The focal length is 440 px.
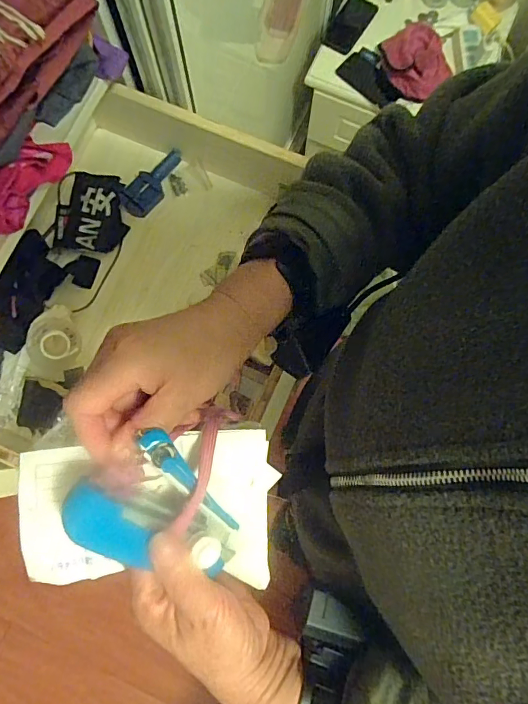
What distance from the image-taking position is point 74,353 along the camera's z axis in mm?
616

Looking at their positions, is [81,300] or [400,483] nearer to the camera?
[400,483]

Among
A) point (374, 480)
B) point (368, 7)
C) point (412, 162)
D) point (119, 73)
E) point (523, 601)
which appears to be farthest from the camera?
point (368, 7)

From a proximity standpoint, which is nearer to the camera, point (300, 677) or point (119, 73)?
point (300, 677)

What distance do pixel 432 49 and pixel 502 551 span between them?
3.769 feet

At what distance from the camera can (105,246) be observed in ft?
2.123

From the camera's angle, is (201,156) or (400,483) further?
(201,156)

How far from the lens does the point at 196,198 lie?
2.246 feet

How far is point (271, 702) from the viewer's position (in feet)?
0.838

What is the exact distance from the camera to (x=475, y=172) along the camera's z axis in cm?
28.0

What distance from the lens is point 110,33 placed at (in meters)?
0.554

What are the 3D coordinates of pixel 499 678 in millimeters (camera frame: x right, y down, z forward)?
(105, 146, 190)

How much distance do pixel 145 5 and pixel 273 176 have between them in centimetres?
23.6

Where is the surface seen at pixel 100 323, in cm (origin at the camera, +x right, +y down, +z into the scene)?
(-23.6, -3.8, 63.2)

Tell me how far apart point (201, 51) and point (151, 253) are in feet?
2.310

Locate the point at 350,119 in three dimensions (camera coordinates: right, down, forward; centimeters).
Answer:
(21.3, -57.4, 112.4)

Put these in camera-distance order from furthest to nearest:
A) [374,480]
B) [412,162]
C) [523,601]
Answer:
[412,162] → [374,480] → [523,601]

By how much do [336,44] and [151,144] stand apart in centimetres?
70.9

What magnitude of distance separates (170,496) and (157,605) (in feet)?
0.217

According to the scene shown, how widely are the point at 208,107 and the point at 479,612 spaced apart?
51.88 inches

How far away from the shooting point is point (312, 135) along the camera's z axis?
1.227m

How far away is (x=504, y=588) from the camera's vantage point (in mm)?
188

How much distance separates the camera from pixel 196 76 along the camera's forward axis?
1146 millimetres
